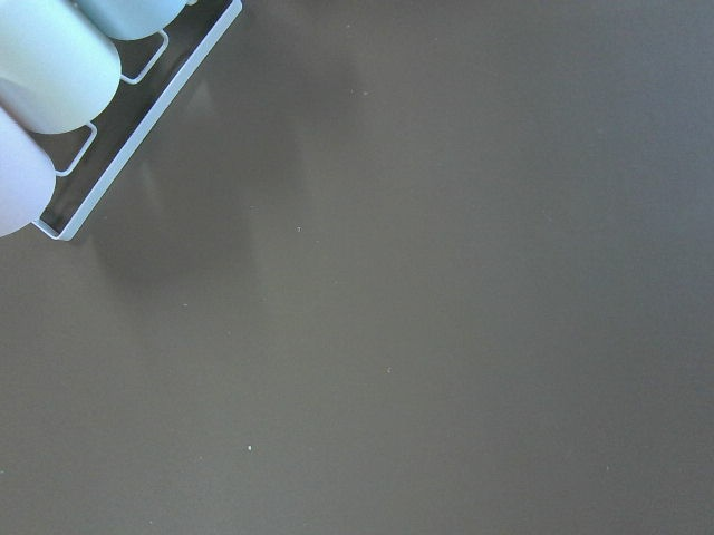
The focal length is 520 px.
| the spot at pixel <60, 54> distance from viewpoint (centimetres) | 28.1 |
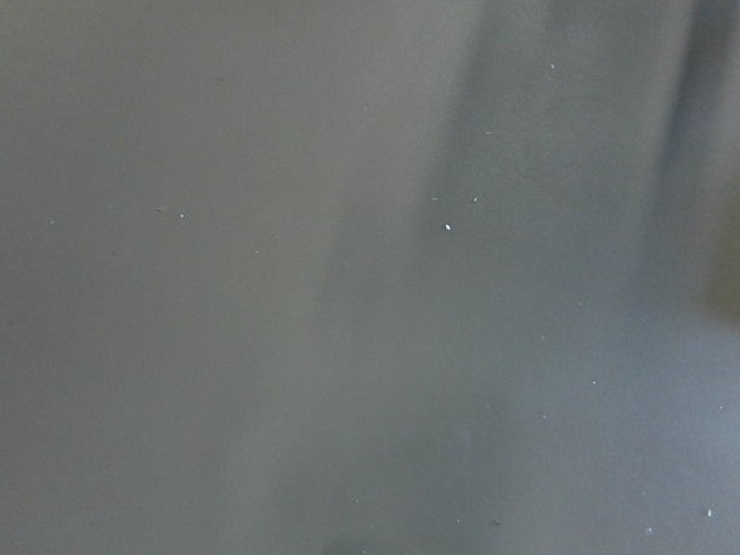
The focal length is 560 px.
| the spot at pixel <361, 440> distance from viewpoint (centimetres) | 32.0 |
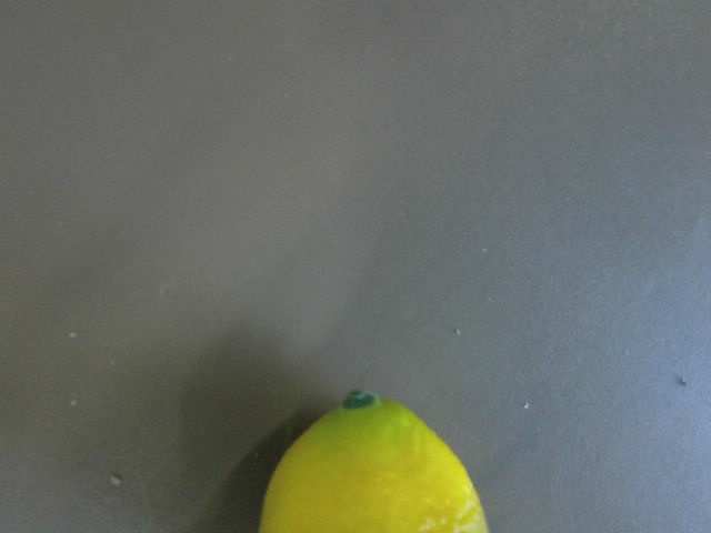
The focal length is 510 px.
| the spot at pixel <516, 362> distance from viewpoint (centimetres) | 16.6 |
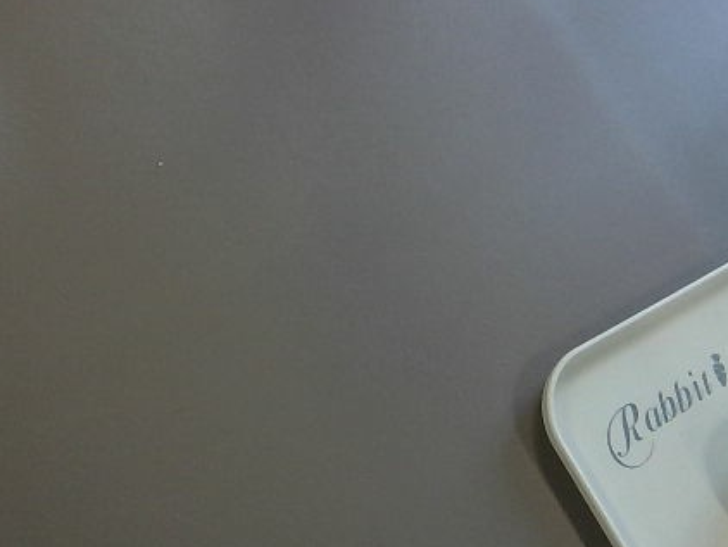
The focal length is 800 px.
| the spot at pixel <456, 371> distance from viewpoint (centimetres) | 37.1 |
